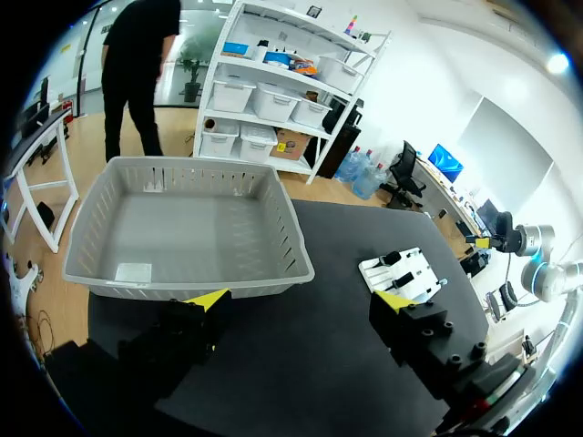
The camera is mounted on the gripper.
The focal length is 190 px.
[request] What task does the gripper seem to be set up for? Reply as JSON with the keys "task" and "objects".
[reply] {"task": "probably picking up the white item with black parts and placing it in the bin", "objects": ["white item with black parts", "grey bin"]}
[request] Which is farther from the spot the photo was taken from, pixel (443, 126) or pixel (278, 160)?
[reply] pixel (443, 126)
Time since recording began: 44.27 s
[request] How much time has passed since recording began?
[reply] 44.27 s
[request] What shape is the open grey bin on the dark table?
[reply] It is roughly rectangular with rounded corners.
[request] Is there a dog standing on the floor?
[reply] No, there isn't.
[request] What is the depth value of pixel (358, 123)?
[reply] ~6.2 feet
[request] Taking pixel (267, 376) as the closer one, how much farther is pixel (363, 85)?
[reply] ~3.4 feet
[request] Tell me: the spot at pixel (406, 274) or the grey box at pixel (181, 278), which is nearer the camera?
[reply] the grey box
